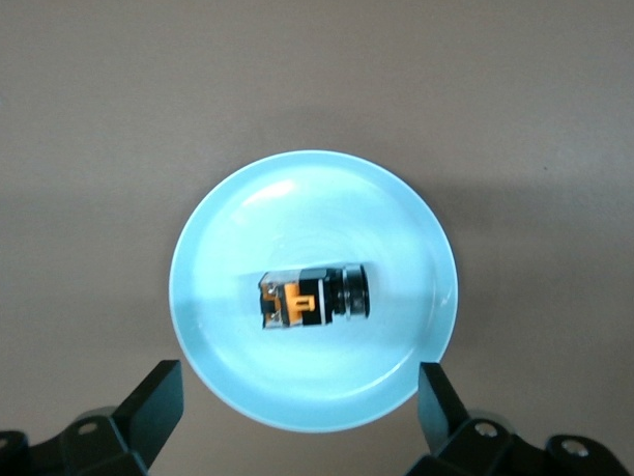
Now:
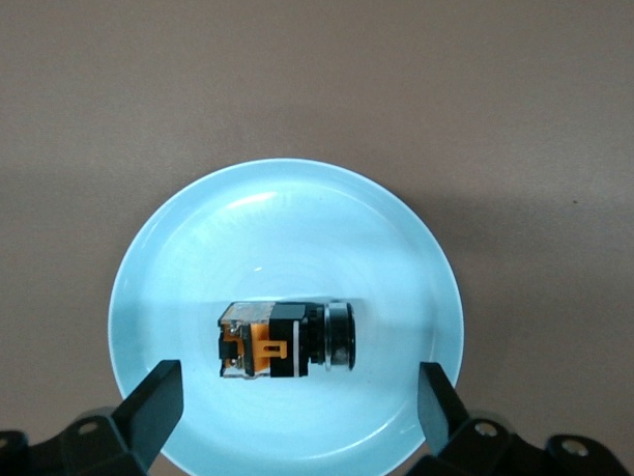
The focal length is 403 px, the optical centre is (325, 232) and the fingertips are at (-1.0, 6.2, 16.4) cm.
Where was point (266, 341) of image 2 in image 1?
[298, 297]
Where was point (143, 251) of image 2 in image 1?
[193, 235]
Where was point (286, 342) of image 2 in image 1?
[313, 296]
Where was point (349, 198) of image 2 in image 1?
[357, 179]
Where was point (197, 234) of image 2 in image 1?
[234, 219]
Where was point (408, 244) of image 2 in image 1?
[409, 216]
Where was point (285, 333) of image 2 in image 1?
[312, 289]
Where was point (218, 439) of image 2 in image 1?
[263, 384]
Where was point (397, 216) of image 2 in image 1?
[397, 192]
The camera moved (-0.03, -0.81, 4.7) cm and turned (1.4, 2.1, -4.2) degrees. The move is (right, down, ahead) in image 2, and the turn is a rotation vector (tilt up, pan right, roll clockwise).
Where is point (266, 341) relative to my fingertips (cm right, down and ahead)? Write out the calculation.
In image 1: (298, 297)
Lens distortion: small
Without the rotation = (298, 297) rotated by (-1.4, -2.1, 4.2) degrees = (278, 305)
Parallax in y = 305 - 341 = -36 px
Pixels from centre = 305 - 232 = 73 px
Depth = (focal length * move down - pixels from centre * move ahead) / parallax = (403 * (-0.81) - 73 * 4.7) / (-36) = (-326.43 - 343.1) / (-36) = -669.53 / (-36) = 18.6 cm
Right of the camera = (x - centre x) * depth / focal length = (266 - 325) * 18.6 / 403 = -2.7 cm
Down from the camera = (y - centre y) * depth / focal length = (341 - 232) * 18.6 / 403 = 5.0 cm
From the fingertips = (right, down, depth) - fingertips = (-2.7, 5.0, 18.6) - (-1.0, 6.2, 16.4) = (-1.7, -1.2, 2.2) cm
Is that point where the fingertips would close? no
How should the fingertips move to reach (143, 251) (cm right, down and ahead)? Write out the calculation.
In image 1: (193, 235)
Lens distortion: small
Without the rotation = (193, 235) rotated by (-1.4, -2.1, 4.2) degrees = (176, 235)
Parallax in x = 176 - 143 = 33 px
Pixels from centre = 176 - 325 = -149 px
Depth = (focal length * move right - pixels from centre * move ahead) / parallax = (403 * (-0.03) - (-149) * 4.7) / 33 = (-12.09 - (-700.3)) / 33 = 688.21 / 33 = 20.9 cm
Right of the camera = (x - centre x) * depth / focal length = (143 - 325) * 20.9 / 403 = -9.4 cm
Down from the camera = (y - centre y) * depth / focal length = (251 - 232) * 20.9 / 403 = 1.0 cm
From the fingertips = (right, down, depth) - fingertips = (-9.4, 1.0, 20.9) - (-1.0, 6.2, 16.4) = (-8.4, -5.2, 4.5) cm
Is that point where the fingertips would close? no
